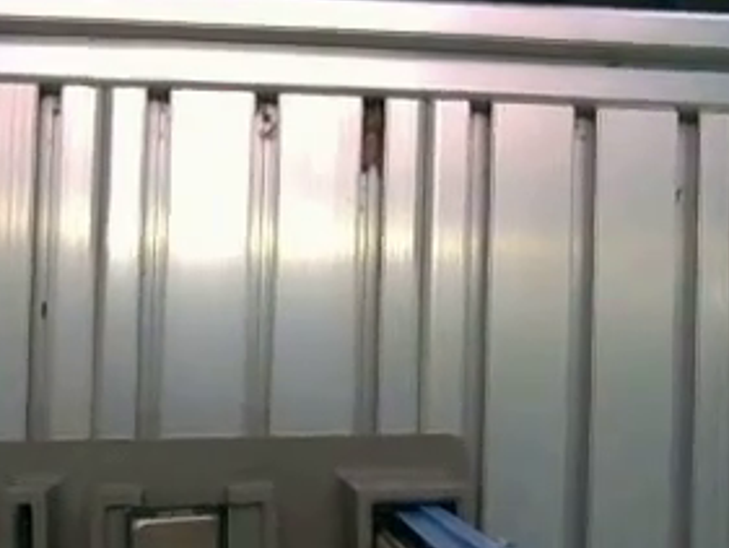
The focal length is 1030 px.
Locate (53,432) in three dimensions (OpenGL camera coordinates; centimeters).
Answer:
(-11.3, -5.7, -36.2)

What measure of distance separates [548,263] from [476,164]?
46mm

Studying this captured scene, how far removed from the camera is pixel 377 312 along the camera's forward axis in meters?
0.387

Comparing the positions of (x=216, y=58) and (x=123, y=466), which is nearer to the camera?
(x=123, y=466)

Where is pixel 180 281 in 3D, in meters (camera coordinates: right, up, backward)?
(-0.068, -0.003, -0.374)

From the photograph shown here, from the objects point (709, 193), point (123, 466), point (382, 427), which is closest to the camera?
point (123, 466)

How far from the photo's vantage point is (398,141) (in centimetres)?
39.0

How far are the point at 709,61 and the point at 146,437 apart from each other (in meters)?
0.256

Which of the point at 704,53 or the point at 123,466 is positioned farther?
the point at 704,53

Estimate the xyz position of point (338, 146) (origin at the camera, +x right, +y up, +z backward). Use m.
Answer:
(-0.010, 0.047, -0.387)

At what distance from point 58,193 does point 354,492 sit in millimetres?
152

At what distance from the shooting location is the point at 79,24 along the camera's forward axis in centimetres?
37.7

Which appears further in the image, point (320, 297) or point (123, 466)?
point (320, 297)

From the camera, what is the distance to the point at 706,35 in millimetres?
409

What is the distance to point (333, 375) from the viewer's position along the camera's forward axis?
0.379 metres

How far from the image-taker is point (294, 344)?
0.378 metres

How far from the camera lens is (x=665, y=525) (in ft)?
1.291

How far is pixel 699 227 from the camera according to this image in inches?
16.03

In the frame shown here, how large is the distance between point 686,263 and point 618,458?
7.9 cm

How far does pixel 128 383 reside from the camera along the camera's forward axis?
14.48 inches

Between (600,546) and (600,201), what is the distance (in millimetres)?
129

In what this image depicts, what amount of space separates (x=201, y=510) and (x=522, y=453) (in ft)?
0.397

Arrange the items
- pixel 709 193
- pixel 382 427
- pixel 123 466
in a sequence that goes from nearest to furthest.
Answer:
pixel 123 466 → pixel 382 427 → pixel 709 193
